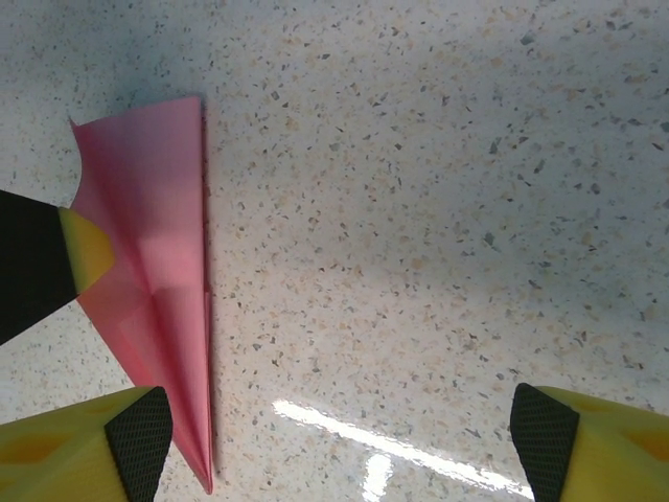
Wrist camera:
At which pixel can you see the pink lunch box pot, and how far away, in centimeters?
pink lunch box pot not found
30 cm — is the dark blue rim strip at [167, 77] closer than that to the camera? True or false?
not in this picture
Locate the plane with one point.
[157, 303]
